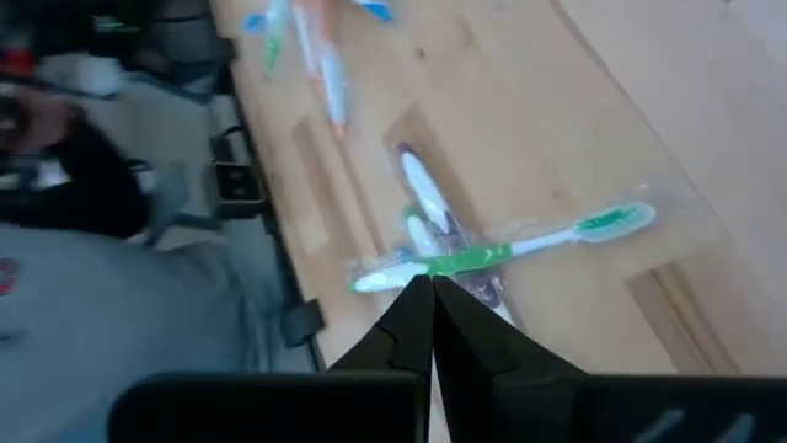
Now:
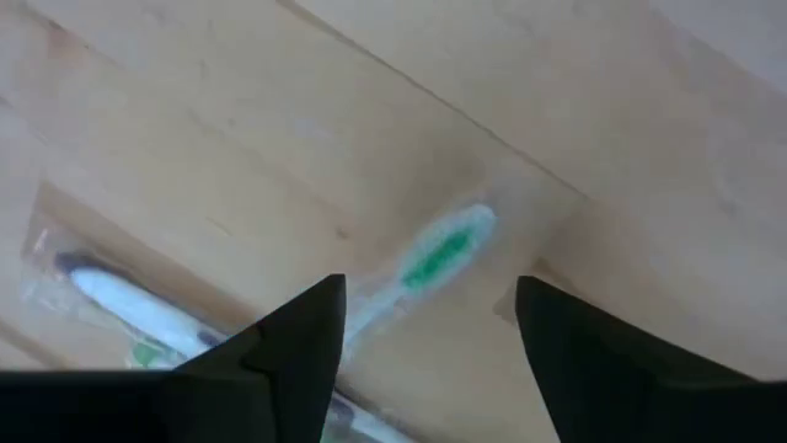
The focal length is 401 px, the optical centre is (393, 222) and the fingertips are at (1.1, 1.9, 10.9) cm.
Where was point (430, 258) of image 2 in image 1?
[599, 221]
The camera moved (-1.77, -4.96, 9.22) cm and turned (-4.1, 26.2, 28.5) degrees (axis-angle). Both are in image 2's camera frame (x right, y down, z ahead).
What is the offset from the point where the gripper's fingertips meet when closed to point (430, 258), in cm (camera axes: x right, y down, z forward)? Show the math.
In image 1: (599, 221)
Lens distortion: small
Without the rotation = (599, 221) rotated by (4.1, -26.2, -28.5) degrees = (378, 148)
Parallax in y = 148 - 258 = -110 px
Pixels from centre = 148 - 222 = -74 px
Depth = (focal length * move down - pixels from centre * move ahead) / parallax = (401 * (-4.96) - (-74) * 9.22) / (-110) = (-1988.96 - (-682.28)) / (-110) = -1306.68 / (-110) = 11.9 cm
Right of the camera = (x - centre x) * depth / focal length = (430 - 393) * 11.9 / 401 = 1.1 cm
Down from the camera = (y - centre y) * depth / focal length = (258 - 222) * 11.9 / 401 = 1.1 cm
From the fingertips = (right, down, depth) - fingertips = (1.1, 1.1, 11.9) - (1.1, 1.9, 10.9) = (0.0, -0.8, 1.0) cm
Would closing now pinch that exact spot? maybe
